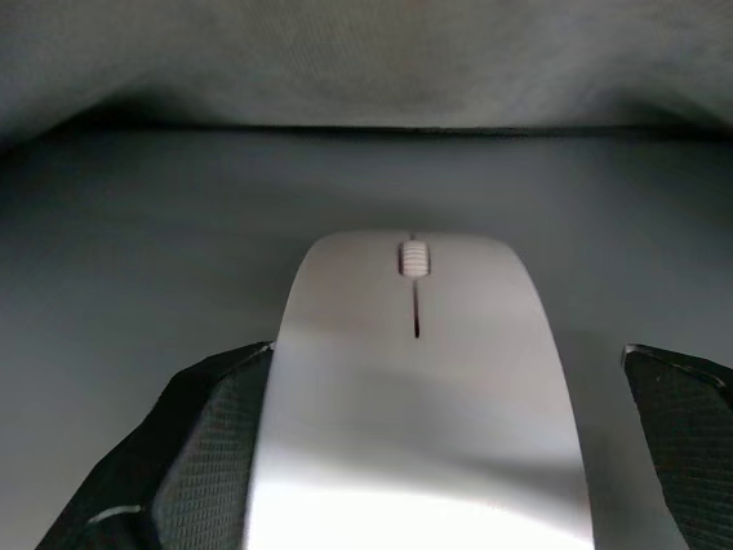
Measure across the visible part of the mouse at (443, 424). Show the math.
True span ≈ 5.0 cm
Opposite edges: (261, 425), (575, 424)
Apparent span = sqrt((575 - 261)^2 + (425 - 424)^2) = 314 px
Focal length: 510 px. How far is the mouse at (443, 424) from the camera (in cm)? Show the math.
Depth = focal length * true span / apparent span = 510 * 5.0 / 314 = 8.1 cm
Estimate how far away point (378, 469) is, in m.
0.076
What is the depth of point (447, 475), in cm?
7.6
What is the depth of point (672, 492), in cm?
8.6
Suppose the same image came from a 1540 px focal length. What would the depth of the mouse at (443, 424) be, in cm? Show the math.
Depth = focal length * true span / apparent span = 1540 * 5.0 / 314 = 24.5 cm
